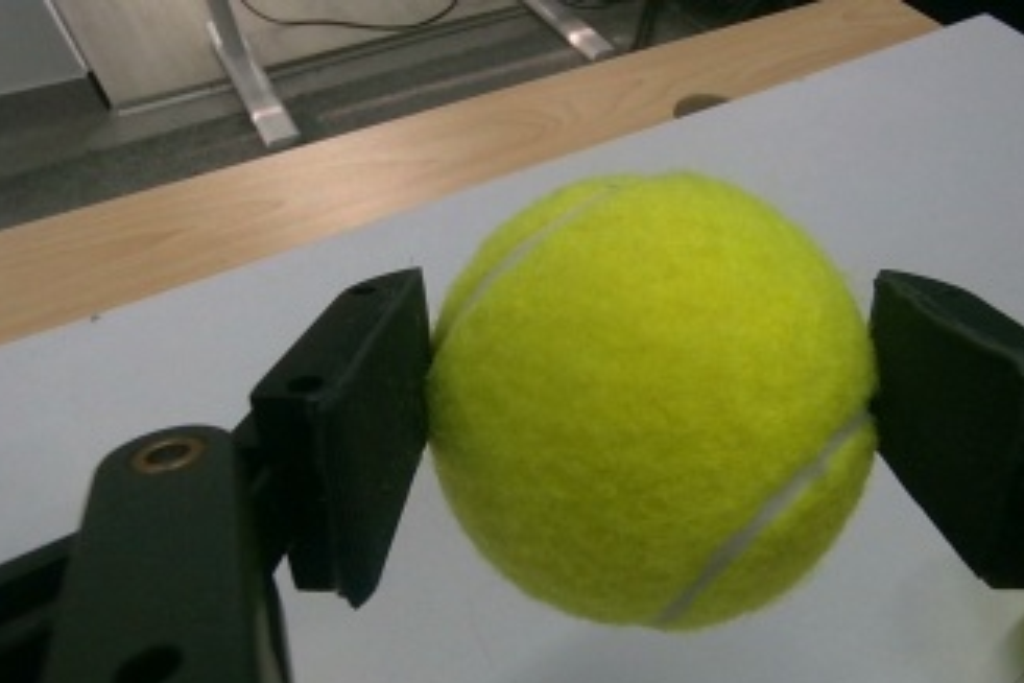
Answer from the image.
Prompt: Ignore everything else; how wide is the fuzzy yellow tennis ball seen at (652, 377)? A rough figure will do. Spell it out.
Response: Six centimetres.

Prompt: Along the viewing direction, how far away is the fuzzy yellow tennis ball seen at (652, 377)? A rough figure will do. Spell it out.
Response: Nine centimetres.

